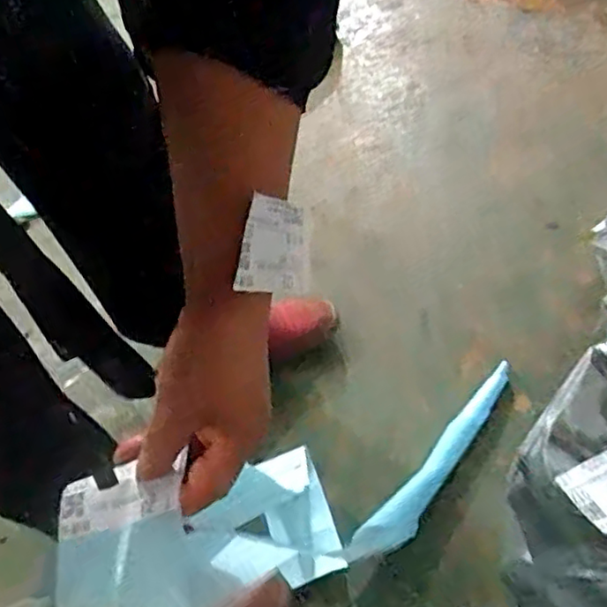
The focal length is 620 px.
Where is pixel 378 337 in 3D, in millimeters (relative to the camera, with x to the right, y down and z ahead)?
(110, 49, 908)

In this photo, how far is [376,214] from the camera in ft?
3.40

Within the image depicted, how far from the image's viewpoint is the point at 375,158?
1119mm

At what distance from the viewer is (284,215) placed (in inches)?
13.41

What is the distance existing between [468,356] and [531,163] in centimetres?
38.9

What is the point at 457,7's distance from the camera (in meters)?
1.44

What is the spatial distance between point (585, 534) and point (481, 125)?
2.892 ft

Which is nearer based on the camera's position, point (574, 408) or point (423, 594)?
point (574, 408)

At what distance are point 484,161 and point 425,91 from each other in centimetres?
29.5

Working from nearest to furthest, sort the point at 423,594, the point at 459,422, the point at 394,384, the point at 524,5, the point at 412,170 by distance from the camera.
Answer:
the point at 423,594, the point at 459,422, the point at 394,384, the point at 412,170, the point at 524,5

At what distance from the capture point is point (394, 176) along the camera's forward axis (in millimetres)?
1084

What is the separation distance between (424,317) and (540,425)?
42.4 cm

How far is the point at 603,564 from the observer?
391 millimetres

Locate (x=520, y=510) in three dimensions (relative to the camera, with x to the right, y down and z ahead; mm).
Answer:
(156, 148, 447)

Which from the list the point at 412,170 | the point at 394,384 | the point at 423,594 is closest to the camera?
the point at 423,594

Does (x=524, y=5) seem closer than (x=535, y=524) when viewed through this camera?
No

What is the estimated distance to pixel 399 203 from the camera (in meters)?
1.05

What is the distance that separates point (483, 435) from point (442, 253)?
340 mm

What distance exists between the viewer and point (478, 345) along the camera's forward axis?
0.83 meters

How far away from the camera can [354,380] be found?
837mm

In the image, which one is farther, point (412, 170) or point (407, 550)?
point (412, 170)

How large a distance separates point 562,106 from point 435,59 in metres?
0.34

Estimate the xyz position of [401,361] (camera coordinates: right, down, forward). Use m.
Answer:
(0.137, 0.080, 0.866)
